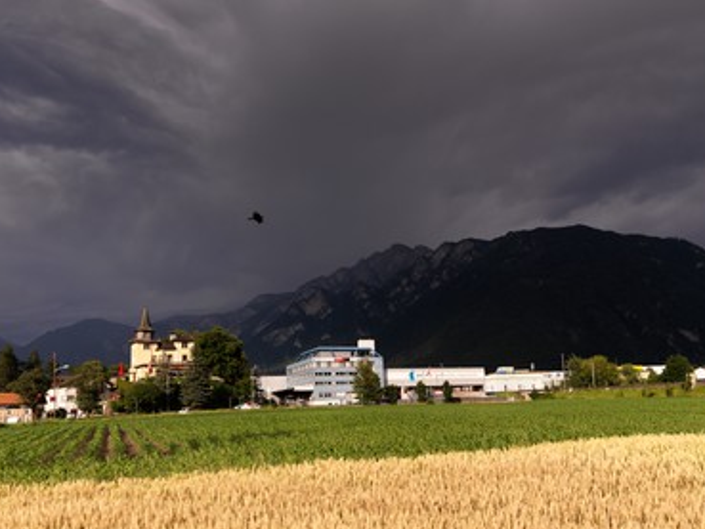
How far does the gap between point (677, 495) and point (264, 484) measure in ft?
25.6

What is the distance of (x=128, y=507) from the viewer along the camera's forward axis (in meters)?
9.98

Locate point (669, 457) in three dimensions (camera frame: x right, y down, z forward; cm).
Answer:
(780, 479, 1461)

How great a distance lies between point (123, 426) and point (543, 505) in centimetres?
6904

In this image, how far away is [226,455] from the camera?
81.0 feet

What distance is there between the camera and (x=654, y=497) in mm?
9067

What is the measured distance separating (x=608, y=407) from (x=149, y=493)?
219ft

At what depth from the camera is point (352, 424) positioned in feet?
159

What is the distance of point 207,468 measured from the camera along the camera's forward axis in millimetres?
18837

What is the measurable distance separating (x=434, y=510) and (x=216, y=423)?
57.0m

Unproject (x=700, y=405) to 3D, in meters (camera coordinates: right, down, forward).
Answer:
(37.02, 15.26, 63.56)

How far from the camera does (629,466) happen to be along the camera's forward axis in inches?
530

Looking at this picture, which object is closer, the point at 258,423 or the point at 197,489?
the point at 197,489

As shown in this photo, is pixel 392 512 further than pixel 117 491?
No

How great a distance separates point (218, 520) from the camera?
806 centimetres

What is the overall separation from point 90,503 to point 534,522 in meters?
7.48

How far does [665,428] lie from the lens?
3370cm

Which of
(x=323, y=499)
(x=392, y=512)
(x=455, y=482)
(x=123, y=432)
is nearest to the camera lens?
(x=392, y=512)

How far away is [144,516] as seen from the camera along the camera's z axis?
8712mm

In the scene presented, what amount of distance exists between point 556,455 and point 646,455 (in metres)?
2.33

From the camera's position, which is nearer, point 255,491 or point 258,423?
point 255,491

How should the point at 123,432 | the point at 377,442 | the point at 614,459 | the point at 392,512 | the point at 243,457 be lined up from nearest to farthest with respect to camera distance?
the point at 392,512, the point at 614,459, the point at 243,457, the point at 377,442, the point at 123,432

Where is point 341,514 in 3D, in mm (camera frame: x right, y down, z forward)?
(-151, 3446, 8289)
